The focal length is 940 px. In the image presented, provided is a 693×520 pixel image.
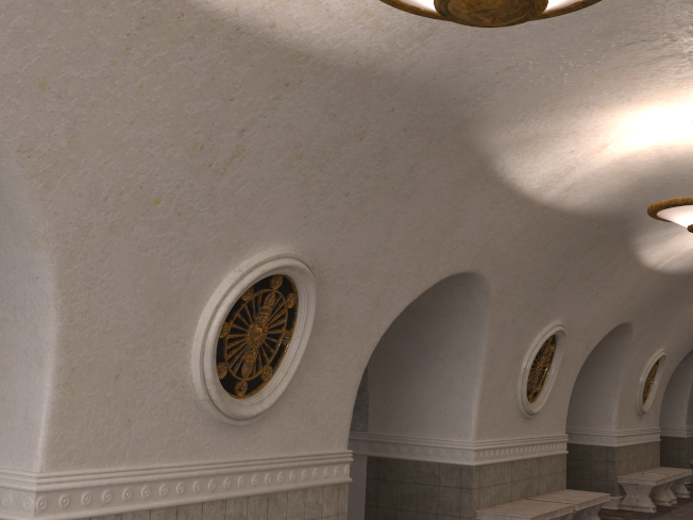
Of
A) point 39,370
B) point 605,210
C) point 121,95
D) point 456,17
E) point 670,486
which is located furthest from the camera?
point 670,486

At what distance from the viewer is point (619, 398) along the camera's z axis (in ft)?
50.2

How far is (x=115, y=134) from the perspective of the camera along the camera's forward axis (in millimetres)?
4669

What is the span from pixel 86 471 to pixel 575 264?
6.80 metres

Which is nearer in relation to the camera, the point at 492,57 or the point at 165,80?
the point at 165,80

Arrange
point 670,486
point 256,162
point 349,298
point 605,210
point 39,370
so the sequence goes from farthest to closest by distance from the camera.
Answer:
point 670,486 → point 605,210 → point 349,298 → point 256,162 → point 39,370

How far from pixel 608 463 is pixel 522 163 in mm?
9054

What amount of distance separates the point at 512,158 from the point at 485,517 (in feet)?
14.2

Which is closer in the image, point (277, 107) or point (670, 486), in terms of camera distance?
point (277, 107)

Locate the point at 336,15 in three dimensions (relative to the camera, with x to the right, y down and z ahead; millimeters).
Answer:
(-53, -1277, 4887)

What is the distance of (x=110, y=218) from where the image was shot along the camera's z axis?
4.96m

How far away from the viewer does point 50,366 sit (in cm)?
499

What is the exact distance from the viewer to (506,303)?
32.4 ft

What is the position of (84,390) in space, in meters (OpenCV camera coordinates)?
(-1.44, 0.72, 5.20)

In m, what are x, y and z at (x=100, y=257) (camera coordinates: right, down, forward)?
(-1.31, -0.01, 5.03)

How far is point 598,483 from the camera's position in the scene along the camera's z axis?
15.3 m

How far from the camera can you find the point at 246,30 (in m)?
4.67

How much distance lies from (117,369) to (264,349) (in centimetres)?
167

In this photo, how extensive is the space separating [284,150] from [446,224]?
8.15 feet

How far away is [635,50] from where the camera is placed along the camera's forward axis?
20.0 ft

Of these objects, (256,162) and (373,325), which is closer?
(256,162)

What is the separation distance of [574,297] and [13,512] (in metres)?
7.90

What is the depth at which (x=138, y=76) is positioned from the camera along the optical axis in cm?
451
